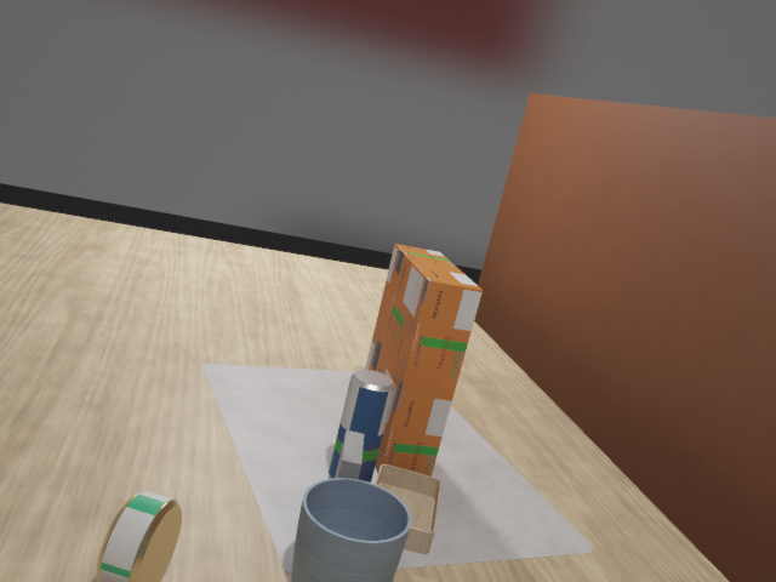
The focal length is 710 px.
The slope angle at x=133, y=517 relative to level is 26 degrees.
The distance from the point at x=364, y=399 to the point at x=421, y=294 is 139 mm.
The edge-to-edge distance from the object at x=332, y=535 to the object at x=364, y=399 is 114 mm.
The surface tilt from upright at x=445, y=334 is 0 degrees.
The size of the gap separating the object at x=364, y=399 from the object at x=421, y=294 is 14 mm.
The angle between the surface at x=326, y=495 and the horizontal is 89 degrees.
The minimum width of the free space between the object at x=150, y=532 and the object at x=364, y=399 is 237 mm.
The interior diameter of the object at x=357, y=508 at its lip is 96 mm.
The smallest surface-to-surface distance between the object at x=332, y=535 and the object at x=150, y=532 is 103 mm.
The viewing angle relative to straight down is 76 degrees.
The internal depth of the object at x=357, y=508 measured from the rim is 79 mm.
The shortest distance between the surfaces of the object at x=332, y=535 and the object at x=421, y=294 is 161 mm.
